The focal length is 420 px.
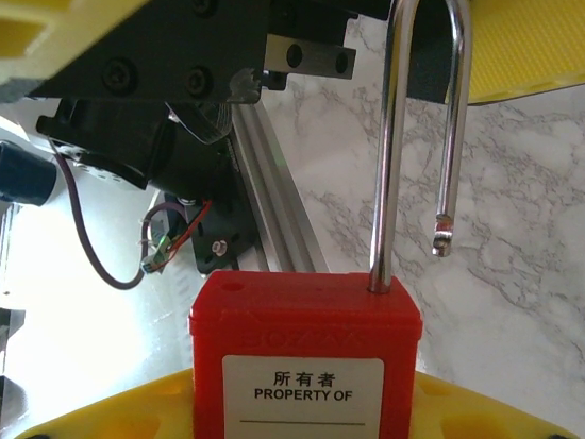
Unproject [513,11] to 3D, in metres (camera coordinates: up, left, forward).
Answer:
(0.051, -0.054, 0.101)

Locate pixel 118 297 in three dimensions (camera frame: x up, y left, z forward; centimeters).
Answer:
(-8.8, 19.7, 47.2)

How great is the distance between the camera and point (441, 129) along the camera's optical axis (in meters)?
0.275

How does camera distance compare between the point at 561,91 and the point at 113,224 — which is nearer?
the point at 561,91

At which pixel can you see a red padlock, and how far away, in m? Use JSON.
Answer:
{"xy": [306, 387], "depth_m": 0.069}

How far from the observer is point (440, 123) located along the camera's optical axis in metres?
0.276

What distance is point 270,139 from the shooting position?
38.2 cm

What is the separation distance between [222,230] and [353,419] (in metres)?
0.315

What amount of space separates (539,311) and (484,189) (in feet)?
0.247

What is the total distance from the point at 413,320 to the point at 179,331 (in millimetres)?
353

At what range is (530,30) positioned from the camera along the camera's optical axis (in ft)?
0.325

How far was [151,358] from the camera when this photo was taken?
15.78 inches

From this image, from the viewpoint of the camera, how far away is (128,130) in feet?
1.021

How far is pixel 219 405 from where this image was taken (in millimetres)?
70

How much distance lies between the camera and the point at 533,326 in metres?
0.208

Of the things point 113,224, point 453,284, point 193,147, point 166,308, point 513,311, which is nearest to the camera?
point 513,311

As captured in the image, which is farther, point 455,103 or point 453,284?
point 453,284
